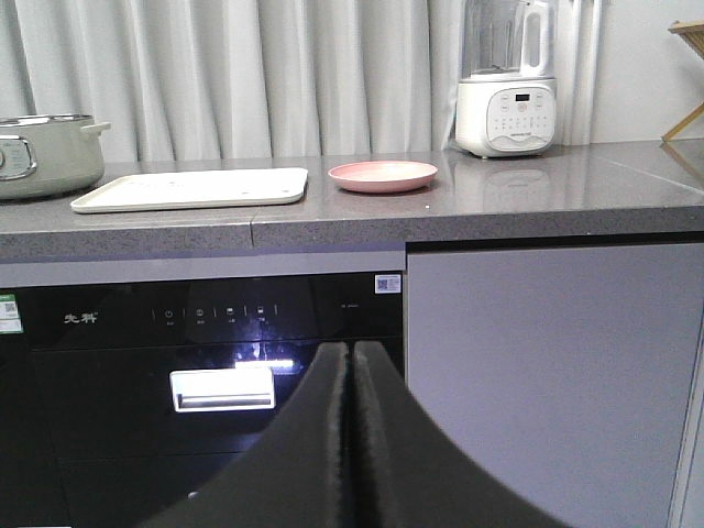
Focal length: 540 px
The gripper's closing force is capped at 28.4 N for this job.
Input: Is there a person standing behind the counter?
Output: No, nobody can be seen behind the counter.
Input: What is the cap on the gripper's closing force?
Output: 28.4 N
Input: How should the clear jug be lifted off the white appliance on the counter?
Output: By its handle, keeping it upright
Input: What distance is the counter @ [494, 209] from the camera at? Roughly is fine.
Output: approx. 81 cm
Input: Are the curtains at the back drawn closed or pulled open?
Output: Drawn closed
